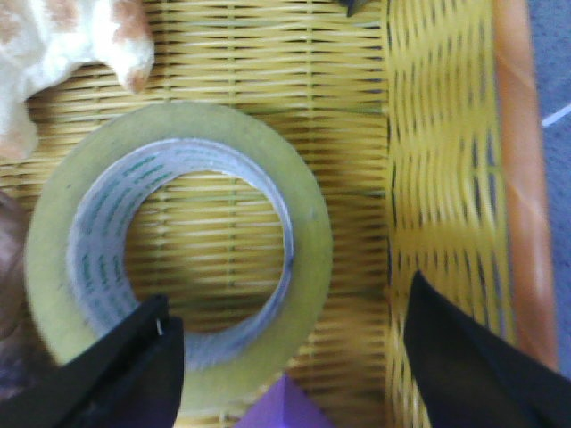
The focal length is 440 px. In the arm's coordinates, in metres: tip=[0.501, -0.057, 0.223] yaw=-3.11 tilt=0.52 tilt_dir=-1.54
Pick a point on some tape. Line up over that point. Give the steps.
Tape: at (80, 293)
Where the gripper would land: (293, 310)
Gap right in the picture ≈ -0.077 m
Gap up in the picture ≈ 0.008 m
Picture right, in the arm's axes = (cos(yaw), sin(yaw)) = (cos(-3.11), sin(-3.11)) = (-1.000, -0.032)
Picture up, in the arm's axes = (-sin(yaw), cos(yaw)) = (0.032, -1.000)
Move = gap right · picture right + gap up · picture up = -0.077 · (-1.000, -0.032) + 0.008 · (0.032, -1.000) = (0.077, -0.006) m
Target = tip + move = (0.501, -0.057) + (0.077, -0.006) = (0.578, -0.063) m
Distance to move = √(0.077² + (-0.006)²) = 0.077 m
Lined up already (within 0.02 m)? 0.077 ≥ 0.02, so no
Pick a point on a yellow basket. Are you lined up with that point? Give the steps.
Yellow basket: at (381, 94)
Where the gripper would land: (293, 310)
Gap right in the picture ≈ 0.047 m
Gap up in the picture ≈ 0.102 m
Picture right, in the arm's axes = (cos(yaw), sin(yaw)) = (cos(-3.11), sin(-3.11)) = (-1.000, -0.032)
Picture up, in the arm's axes = (-sin(yaw), cos(yaw)) = (0.032, -1.000)
Move = gap right · picture right + gap up · picture up = 0.047 · (-1.000, -0.032) + 0.102 · (0.032, -1.000) = (-0.044, -0.104) m
Target = tip + move = (0.501, -0.057) + (-0.044, -0.104) = (0.457, -0.161) m
Distance to move = √((-0.044)² + (-0.104)²) = 0.113 m
Lined up (within 0.02 m)? 0.113 ≥ 0.02, so no
